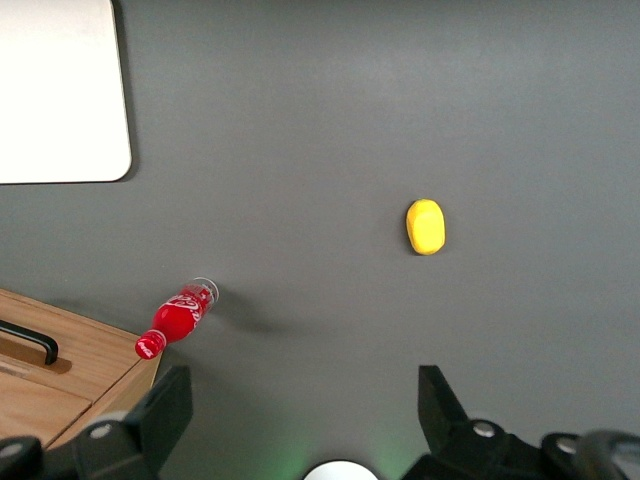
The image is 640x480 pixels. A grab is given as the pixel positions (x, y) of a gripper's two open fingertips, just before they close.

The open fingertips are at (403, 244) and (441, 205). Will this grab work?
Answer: Yes

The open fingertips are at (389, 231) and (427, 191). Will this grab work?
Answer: No

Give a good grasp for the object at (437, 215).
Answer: [[399, 231], [446, 220]]

